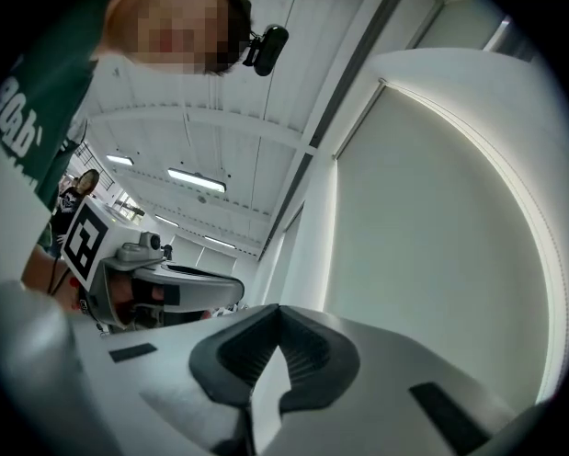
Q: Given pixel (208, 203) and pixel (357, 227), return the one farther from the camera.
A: Pixel (208, 203)
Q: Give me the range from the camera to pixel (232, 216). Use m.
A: 3.09 m
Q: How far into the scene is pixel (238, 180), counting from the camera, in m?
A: 2.16 m
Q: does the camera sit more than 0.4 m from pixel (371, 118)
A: Yes
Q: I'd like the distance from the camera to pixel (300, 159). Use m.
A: 1.41 m
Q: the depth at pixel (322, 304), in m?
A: 0.70 m
